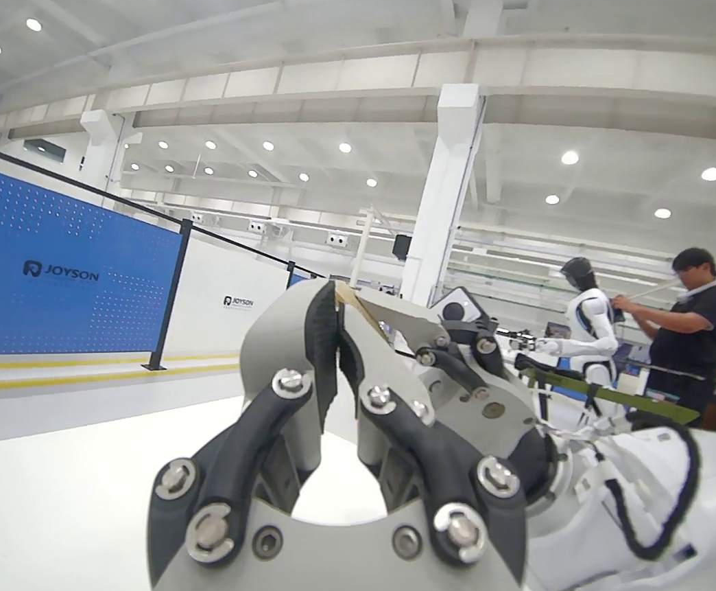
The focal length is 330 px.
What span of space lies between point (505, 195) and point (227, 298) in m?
7.20

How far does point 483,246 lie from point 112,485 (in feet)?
27.46

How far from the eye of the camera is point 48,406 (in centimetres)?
141.7

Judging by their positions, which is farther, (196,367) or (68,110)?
(68,110)

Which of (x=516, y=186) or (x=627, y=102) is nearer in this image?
(x=627, y=102)

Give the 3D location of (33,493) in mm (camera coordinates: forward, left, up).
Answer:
(289, 330, -201)

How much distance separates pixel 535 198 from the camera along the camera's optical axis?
767.7 centimetres

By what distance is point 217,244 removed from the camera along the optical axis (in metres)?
2.86

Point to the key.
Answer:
(345,295)

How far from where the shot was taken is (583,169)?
6798 mm

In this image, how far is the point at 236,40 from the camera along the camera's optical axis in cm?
697.0

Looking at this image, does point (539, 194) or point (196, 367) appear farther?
point (539, 194)

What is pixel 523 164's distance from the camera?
7.21 meters

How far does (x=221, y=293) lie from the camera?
2.91m

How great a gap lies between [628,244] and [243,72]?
934.9cm

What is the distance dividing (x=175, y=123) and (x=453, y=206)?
751.1cm

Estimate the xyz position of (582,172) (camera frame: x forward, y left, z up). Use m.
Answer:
(6.866, -4.674, 2.556)

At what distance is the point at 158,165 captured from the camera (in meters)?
8.79
